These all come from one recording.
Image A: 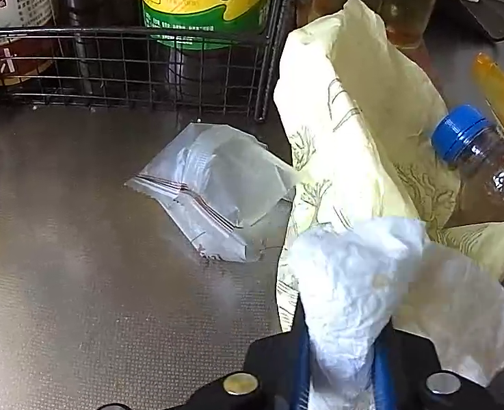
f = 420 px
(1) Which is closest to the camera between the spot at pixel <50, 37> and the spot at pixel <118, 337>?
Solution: Pretty sure it's the spot at pixel <118, 337>.
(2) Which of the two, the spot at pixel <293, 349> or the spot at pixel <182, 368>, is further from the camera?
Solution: The spot at pixel <182, 368>.
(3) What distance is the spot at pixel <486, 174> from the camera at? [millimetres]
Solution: The spot at pixel <486, 174> sits about 166 millimeters away.
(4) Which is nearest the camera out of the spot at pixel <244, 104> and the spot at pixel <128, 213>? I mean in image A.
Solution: The spot at pixel <128, 213>.
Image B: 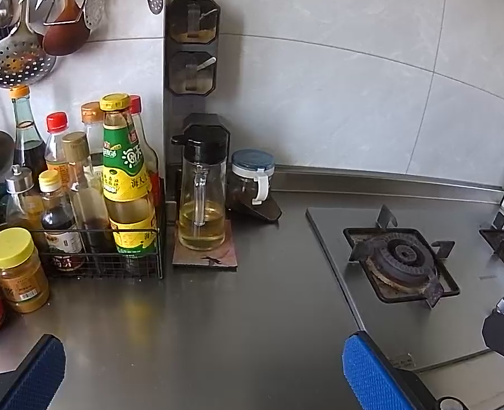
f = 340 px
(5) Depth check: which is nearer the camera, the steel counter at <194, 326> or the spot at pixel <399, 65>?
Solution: Closer: the steel counter at <194, 326>
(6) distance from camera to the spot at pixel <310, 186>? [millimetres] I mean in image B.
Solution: Around 782 millimeters.
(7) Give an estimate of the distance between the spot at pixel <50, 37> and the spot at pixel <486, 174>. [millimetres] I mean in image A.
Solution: 216 millimeters
